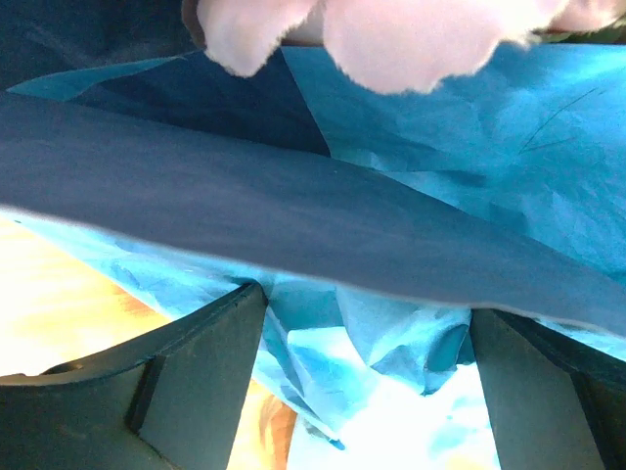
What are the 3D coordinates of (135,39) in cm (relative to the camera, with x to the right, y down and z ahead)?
(-3.9, -4.3, 9.7)

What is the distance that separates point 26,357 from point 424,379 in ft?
0.41

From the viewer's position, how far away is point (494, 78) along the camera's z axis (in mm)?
97

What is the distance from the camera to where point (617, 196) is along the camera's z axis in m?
0.11

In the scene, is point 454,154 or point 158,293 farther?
point 158,293

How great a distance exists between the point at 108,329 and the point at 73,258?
0.03 meters

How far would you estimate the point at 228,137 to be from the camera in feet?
0.37

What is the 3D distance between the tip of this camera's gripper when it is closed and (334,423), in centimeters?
5.6

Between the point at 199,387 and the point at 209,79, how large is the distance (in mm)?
71

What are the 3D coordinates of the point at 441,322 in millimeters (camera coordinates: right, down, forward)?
(40, 27, 127)

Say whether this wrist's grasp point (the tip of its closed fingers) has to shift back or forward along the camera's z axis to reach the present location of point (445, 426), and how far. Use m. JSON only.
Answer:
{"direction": "forward", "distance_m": 0.022}

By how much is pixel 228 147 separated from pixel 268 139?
12 millimetres

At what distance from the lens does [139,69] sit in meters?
0.10

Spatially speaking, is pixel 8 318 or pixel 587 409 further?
pixel 8 318

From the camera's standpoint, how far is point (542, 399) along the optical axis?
7.7 centimetres

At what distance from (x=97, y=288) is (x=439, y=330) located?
4.09 inches

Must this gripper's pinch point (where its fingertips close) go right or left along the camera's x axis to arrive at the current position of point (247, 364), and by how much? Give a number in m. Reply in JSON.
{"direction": "left", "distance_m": 0.036}

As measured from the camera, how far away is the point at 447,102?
0.334 ft

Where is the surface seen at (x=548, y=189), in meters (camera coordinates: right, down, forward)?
(0.069, -0.013, 0.117)

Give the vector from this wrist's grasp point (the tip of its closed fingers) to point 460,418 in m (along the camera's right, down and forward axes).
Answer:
(0.045, 0.055, 0.018)

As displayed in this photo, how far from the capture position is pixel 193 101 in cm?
10.5

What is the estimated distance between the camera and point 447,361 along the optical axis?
0.441 ft

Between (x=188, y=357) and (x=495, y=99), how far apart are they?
0.306 feet

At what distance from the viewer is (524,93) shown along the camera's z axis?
0.10 m

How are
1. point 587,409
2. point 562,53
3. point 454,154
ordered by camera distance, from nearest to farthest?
1. point 587,409
2. point 562,53
3. point 454,154

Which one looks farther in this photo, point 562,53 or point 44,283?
point 44,283

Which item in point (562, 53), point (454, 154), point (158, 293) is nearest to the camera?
point (562, 53)
